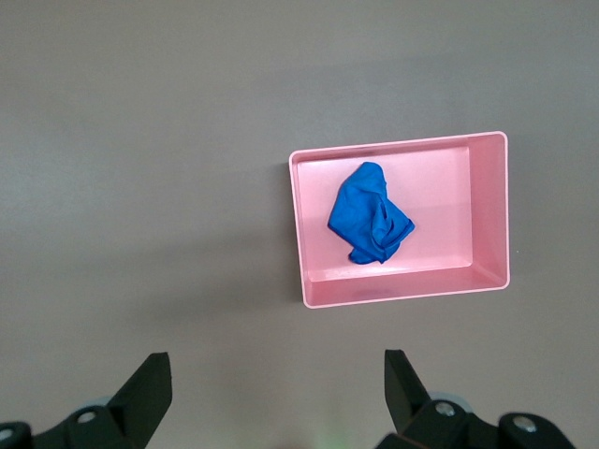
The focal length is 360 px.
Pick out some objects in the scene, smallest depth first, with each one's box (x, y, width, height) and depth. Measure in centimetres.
1. blue cloth: [329, 162, 86, 102]; 60.2 cm
2. pink plastic bin: [289, 132, 221, 176]; 62.4 cm

